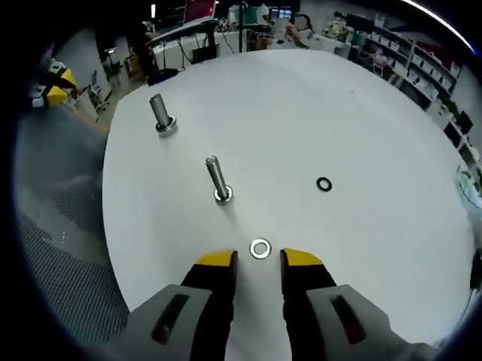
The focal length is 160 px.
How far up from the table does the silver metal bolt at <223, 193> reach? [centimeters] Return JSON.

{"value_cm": 6}

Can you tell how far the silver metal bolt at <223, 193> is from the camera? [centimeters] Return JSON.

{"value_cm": 15}

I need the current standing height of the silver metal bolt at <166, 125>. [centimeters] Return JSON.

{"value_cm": 7}

